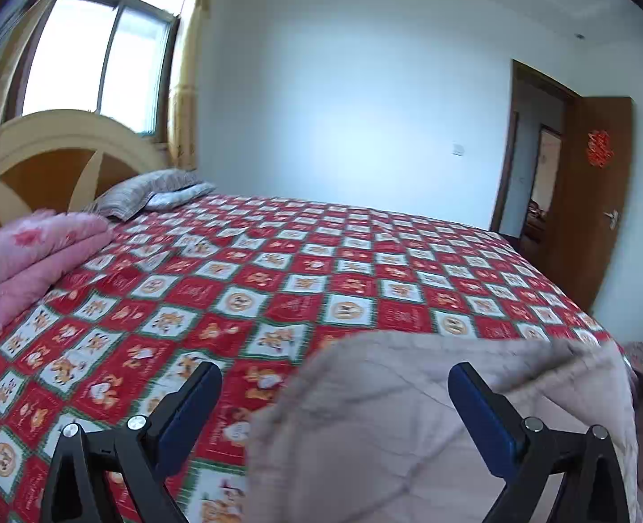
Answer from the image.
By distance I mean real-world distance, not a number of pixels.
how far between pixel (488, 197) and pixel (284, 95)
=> 1.93 m
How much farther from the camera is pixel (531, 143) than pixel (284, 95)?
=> 1.06 m
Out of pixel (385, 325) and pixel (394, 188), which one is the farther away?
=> pixel (394, 188)
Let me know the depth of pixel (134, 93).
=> 1.23 m
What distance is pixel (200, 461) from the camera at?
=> 0.20 m
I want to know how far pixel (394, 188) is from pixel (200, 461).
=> 2.23 m
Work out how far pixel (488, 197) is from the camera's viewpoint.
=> 2.04 m
